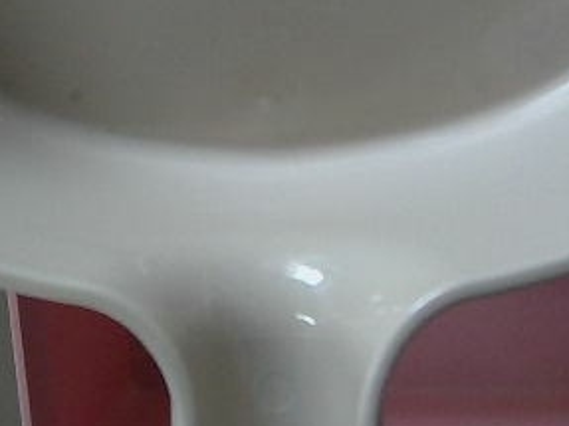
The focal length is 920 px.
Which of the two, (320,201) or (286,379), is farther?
(320,201)

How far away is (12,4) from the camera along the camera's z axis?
0.175 meters

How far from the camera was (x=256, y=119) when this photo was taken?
180mm

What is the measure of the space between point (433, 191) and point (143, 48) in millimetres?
61

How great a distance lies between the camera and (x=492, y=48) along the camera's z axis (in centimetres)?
17.8

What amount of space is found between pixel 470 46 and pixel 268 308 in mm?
69

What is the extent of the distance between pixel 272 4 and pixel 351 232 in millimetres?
48

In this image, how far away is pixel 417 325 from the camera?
0.464 ft

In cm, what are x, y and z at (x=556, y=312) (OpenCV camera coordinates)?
(11.8, 4.2, 42.0)

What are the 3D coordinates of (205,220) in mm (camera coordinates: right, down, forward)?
(-14, 1, 162)

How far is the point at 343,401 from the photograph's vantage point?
0.137m

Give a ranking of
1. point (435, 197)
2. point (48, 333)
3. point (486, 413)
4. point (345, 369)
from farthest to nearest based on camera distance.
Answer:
point (486, 413), point (48, 333), point (435, 197), point (345, 369)

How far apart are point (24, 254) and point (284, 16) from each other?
0.224ft

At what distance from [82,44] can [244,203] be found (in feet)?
0.150

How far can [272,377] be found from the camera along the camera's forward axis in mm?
139

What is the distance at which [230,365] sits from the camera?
13.9cm

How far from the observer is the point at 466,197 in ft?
0.537

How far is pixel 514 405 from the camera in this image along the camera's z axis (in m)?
0.431

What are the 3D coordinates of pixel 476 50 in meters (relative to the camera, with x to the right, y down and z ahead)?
(0.037, -0.031, 0.178)

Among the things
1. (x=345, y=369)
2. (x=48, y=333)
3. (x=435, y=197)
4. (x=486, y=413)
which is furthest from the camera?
(x=486, y=413)

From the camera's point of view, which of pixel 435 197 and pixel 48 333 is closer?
pixel 435 197

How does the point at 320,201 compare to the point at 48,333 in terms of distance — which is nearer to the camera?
the point at 320,201

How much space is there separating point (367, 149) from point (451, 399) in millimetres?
282
